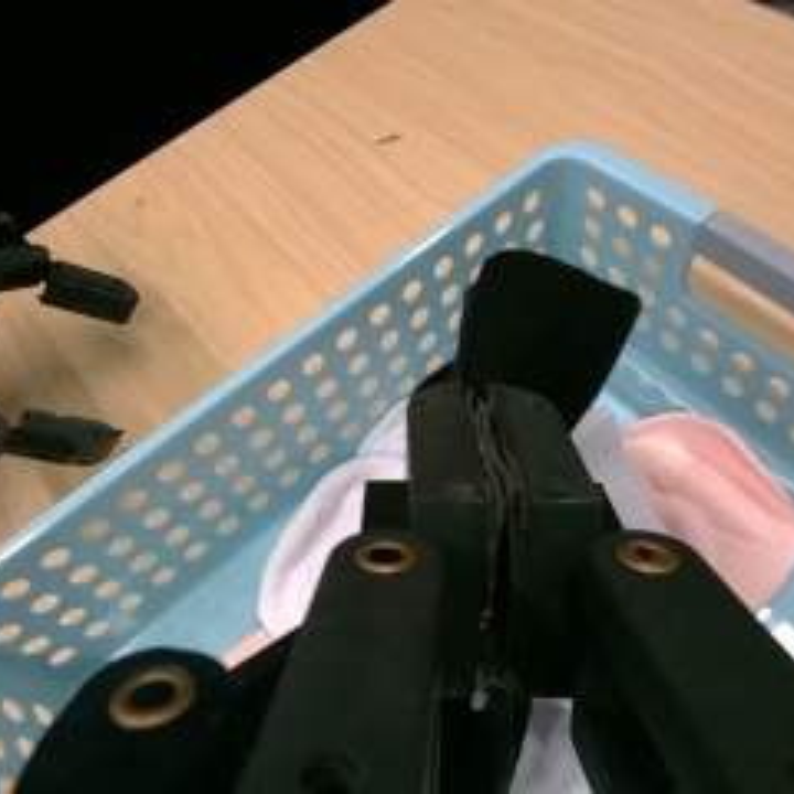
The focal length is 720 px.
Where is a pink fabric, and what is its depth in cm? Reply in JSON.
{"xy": [726, 507], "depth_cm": 25.7}
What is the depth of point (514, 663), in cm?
8.1
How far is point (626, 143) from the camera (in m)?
0.381
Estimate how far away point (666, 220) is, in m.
0.249
